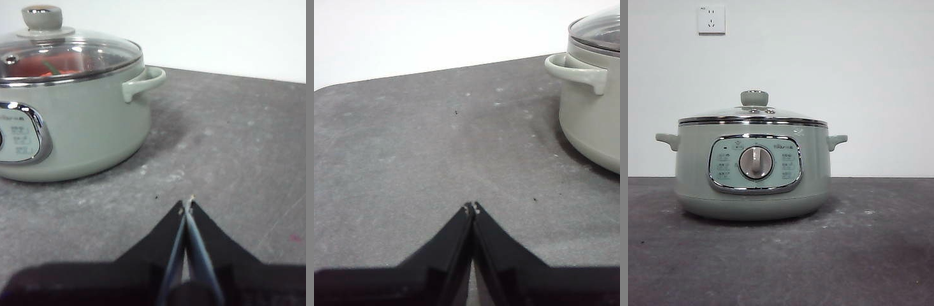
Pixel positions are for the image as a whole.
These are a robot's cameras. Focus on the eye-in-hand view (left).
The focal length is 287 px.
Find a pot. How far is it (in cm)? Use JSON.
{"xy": [73, 127], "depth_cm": 31.5}
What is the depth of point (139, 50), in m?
0.396
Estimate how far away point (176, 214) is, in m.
0.112
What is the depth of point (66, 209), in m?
0.327
